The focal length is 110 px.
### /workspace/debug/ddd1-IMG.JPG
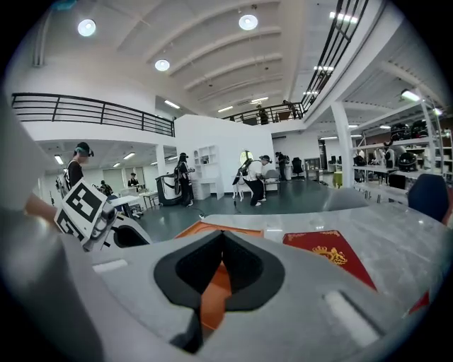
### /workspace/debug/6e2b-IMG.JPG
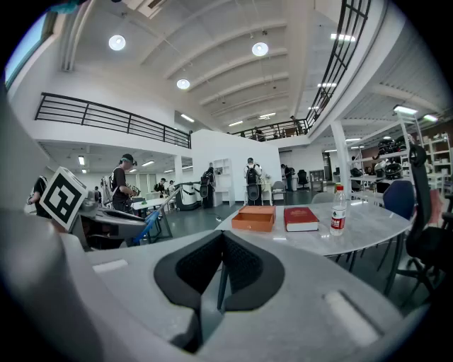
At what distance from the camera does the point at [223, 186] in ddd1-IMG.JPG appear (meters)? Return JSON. {"value_m": 3.81}
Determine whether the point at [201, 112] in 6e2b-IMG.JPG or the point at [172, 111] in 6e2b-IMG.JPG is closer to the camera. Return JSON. {"value": "point at [172, 111] in 6e2b-IMG.JPG"}
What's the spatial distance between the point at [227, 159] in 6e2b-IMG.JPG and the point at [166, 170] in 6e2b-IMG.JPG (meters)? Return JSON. {"value_m": 4.15}
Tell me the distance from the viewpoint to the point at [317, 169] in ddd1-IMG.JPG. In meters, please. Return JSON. {"value_m": 4.15}
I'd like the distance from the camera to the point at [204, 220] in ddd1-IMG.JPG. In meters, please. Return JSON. {"value_m": 0.58}
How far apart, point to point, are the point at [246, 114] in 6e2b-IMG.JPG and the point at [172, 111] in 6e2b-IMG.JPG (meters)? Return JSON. {"value_m": 4.31}
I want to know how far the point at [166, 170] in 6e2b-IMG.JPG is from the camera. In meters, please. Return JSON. {"value_m": 6.12}
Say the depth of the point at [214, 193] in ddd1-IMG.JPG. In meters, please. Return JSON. {"value_m": 4.03}
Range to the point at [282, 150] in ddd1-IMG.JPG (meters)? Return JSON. {"value_m": 4.65}
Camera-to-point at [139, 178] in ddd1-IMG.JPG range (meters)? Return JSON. {"value_m": 5.32}
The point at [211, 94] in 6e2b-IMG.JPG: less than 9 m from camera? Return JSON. {"value": true}
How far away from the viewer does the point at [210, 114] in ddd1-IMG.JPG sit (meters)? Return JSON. {"value_m": 5.98}
